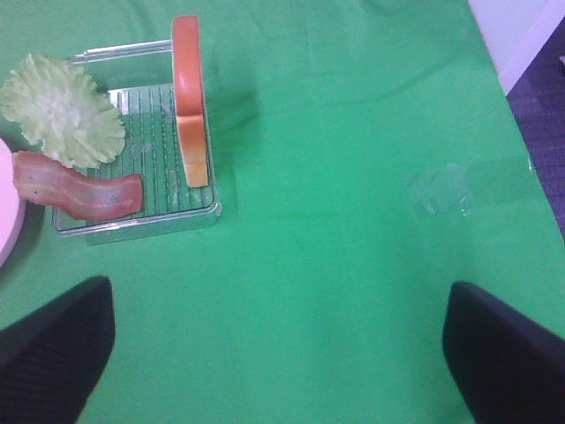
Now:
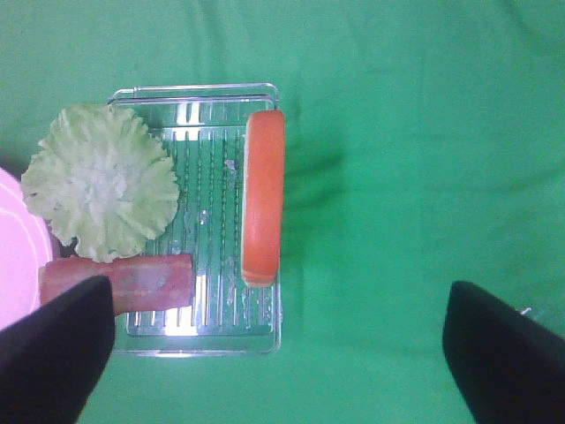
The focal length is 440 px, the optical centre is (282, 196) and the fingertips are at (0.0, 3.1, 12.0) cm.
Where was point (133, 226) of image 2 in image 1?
[88, 149]
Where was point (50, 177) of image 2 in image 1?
[20, 97]
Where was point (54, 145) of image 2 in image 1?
[22, 76]
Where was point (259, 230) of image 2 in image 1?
[187, 80]
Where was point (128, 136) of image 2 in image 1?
[81, 86]
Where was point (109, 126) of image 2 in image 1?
[65, 75]
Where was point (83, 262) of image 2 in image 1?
[48, 161]
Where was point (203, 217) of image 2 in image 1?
[147, 148]
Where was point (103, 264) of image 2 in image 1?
[65, 168]
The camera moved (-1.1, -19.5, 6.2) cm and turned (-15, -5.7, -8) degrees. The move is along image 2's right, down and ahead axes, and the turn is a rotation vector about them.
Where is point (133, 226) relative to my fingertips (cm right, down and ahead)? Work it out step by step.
Same point in image 1: (88, 149)
Lens distortion: small
With the camera's turn undone = (88, 149) rotated by (15, 5.7, 8) degrees = (143, 6)
Shift in y = 6 - 226 = -220 px
Pixels from centre = 6 - 196 = -190 px
Depth = (focal length * move down - pixels from centre * move ahead) / shift = (440 * (-19.5) - (-190) * 6.2) / (-220) = (-8580 - (-1178)) / (-220) = -7402 / (-220) = 33.6 cm
Right of the camera = (x - centre x) * depth / focal length = (133 - 282) * 33.6 / 440 = -11.4 cm
Down from the camera = (y - centre y) * depth / focal length = (226 - 196) * 33.6 / 440 = 2.3 cm
Offset = (right, down, depth) - fingertips = (-11.4, 2.3, 33.6) - (0.0, 3.1, 12.0) = (-11.4, -0.8, 21.6) cm
Between the fingers? no
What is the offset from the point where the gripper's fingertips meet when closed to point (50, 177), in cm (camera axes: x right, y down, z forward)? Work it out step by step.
Same point in image 1: (20, 97)
Lens distortion: small
With the camera's turn undone = (20, 97) rotated by (15, 5.7, 8) degrees = (77, -61)
Shift in y = -61 - 177 = -238 px
Pixels from centre = -61 - 196 = -257 px
Depth = (focal length * move down - pixels from centre * move ahead) / shift = (440 * (-19.5) - (-257) * 6.2) / (-238) = (-8580 - (-1593.4)) / (-238) = -6986.6 / (-238) = 29.4 cm
Right of the camera ~ -15.3 cm
Down from the camera ~ -1.3 cm
Offset = (right, down, depth) - fingertips = (-15.3, -1.3, 29.4) - (0.0, 3.1, 12.0) = (-15.3, -4.4, 17.4) cm
Between the fingers? no
